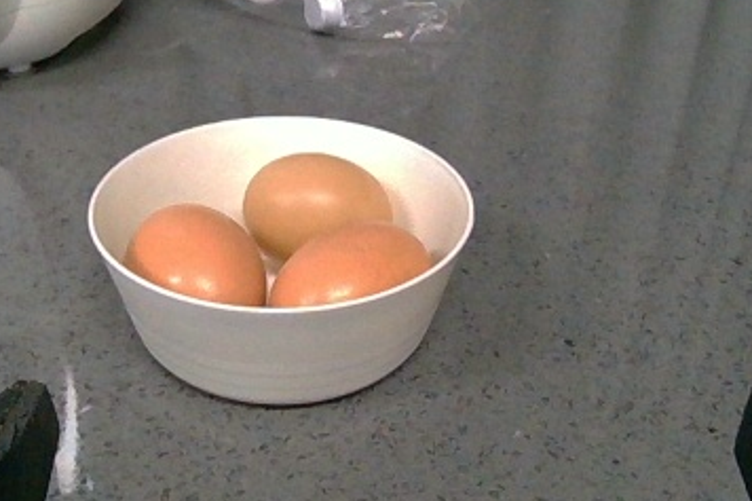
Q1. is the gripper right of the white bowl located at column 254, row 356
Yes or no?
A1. yes

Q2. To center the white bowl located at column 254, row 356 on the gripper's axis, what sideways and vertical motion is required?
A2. In the tool frame, pointing the fingers straight at the white bowl located at column 254, row 356 calls for a shift of 0.024 meters to the left and 0.076 meters down.

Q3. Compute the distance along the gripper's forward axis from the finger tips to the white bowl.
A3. Only counting the approach direction, the white bowl is forward of the fingertip plane by 0.103 meters.

